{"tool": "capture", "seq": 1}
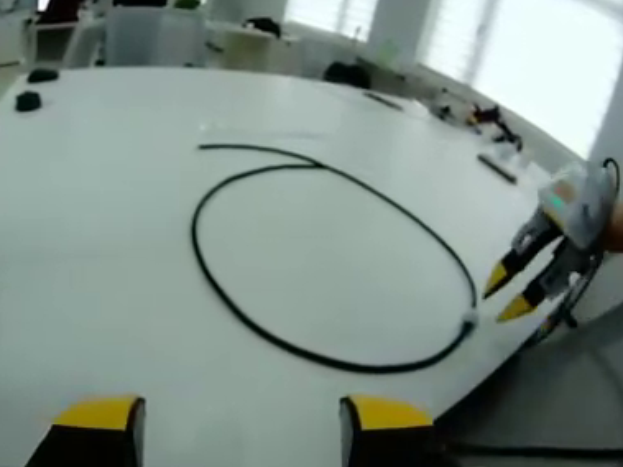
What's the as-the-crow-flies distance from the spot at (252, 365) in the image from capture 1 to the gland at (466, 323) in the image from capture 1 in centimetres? 26.7cm.
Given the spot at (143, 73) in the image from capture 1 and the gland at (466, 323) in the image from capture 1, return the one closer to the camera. The gland at (466, 323) in the image from capture 1.
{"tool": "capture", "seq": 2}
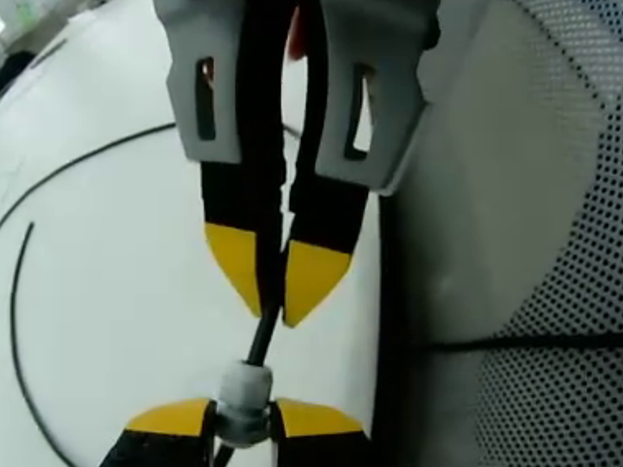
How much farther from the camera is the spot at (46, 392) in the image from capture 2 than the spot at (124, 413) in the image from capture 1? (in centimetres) 14.1cm.
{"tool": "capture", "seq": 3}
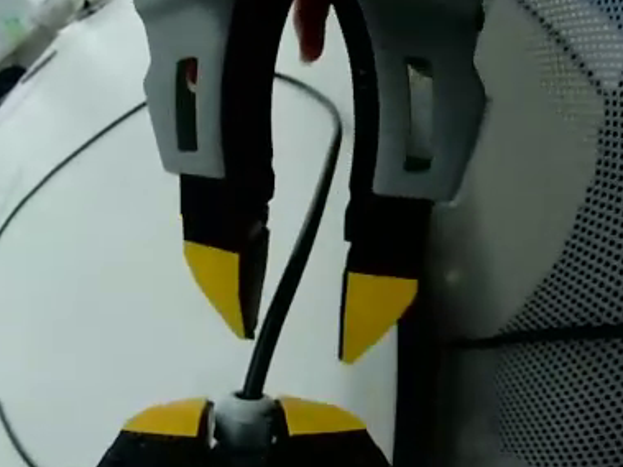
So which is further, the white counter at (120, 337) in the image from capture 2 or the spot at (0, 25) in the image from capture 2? The spot at (0, 25) in the image from capture 2.
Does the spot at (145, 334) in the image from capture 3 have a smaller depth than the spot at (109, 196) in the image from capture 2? Yes.
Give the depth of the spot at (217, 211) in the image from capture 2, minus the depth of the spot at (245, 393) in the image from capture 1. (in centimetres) -12.8cm.
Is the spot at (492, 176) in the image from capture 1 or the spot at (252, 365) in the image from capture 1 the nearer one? The spot at (252, 365) in the image from capture 1.
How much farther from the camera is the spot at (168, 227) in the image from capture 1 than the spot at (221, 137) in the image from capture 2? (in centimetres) 26.3cm.
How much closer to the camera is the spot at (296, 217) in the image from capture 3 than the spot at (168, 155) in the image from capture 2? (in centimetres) 8.4cm.
